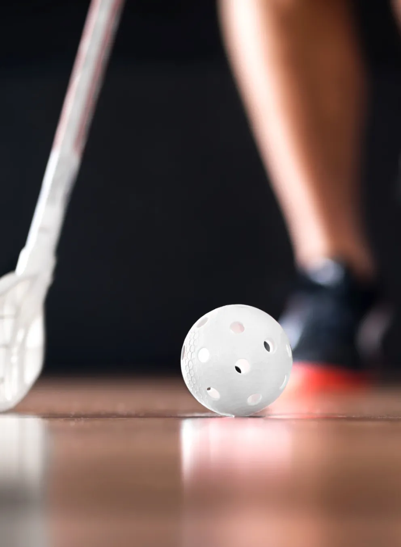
Question: I need the width of the white floorball ball at pixel (235,360). (Unit: centimetres) Return JSON.
Answer: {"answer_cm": 7.4}

Question: Which object has the greater depth, the white floorball ball at pixel (235,360) or the black sneaker at pixel (327,327)? Return JSON.
Answer: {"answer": "black sneaker"}

Question: what's the real distance the black sneaker at pixel (327,327) to the white floorball ball at pixel (235,360)
(Unit: centimetres) Return JSON.
Answer: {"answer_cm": 32.7}

